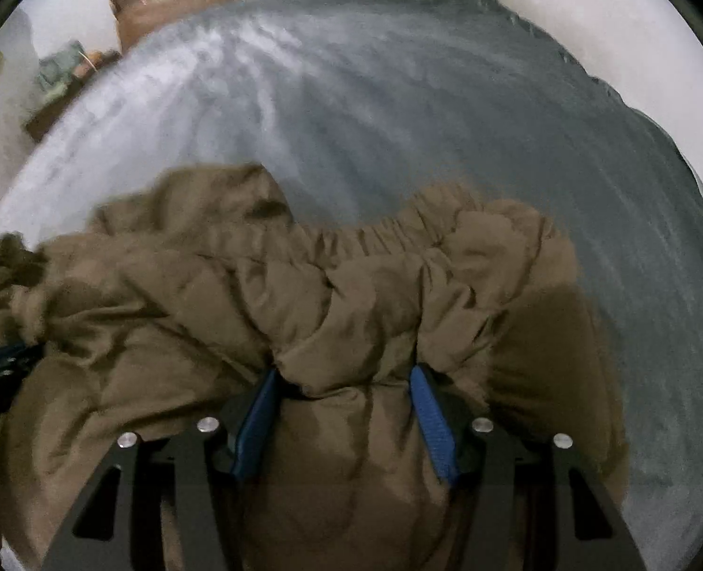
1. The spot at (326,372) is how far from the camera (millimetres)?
Looks like 116 millimetres.
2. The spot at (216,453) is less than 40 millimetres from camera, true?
no
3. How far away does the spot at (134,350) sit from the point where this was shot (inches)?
The depth is 4.5 inches.
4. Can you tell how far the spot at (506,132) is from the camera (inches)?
Roughly 9.9 inches.
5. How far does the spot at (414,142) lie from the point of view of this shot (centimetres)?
23.9 centimetres, roughly.
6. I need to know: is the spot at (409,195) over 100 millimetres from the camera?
yes
